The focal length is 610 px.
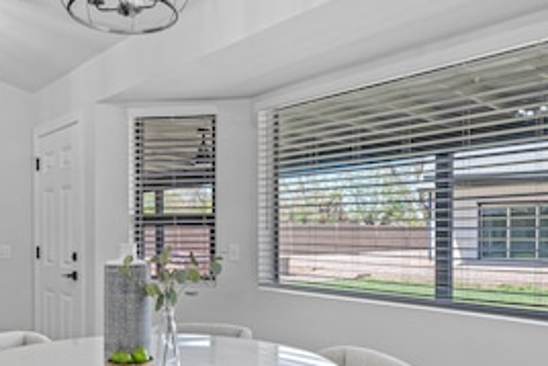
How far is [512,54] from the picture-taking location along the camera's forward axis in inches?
105

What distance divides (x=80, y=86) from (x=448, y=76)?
2.43 m

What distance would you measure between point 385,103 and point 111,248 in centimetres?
195

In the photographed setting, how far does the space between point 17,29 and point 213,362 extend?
266 cm

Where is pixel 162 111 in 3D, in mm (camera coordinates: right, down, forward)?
(-733, -450, 3922)

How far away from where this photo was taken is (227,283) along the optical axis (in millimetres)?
3744

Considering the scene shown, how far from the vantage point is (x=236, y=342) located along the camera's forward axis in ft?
7.89

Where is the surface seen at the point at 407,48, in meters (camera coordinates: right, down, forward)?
(0.60, -0.61, 2.94)

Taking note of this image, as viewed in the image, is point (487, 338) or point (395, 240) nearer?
point (487, 338)

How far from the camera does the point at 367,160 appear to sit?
10.7 feet

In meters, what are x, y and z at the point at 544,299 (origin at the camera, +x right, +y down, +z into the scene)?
(1.07, 0.48, 2.52)

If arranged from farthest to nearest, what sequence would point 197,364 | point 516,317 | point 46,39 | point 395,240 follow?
point 46,39 → point 395,240 → point 516,317 → point 197,364

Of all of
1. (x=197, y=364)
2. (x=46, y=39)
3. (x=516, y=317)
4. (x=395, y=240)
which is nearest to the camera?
(x=197, y=364)

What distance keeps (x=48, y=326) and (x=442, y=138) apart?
10.5 ft

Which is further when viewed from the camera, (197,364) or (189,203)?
(189,203)

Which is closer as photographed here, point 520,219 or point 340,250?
point 520,219

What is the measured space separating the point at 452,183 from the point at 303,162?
0.98m

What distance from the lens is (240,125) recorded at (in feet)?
12.6

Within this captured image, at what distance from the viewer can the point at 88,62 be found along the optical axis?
4010 millimetres

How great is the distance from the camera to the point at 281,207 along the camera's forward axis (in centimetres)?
371

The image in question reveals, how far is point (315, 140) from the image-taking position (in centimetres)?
352

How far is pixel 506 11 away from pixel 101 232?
2.60 metres

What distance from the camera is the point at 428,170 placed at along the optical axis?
298 centimetres
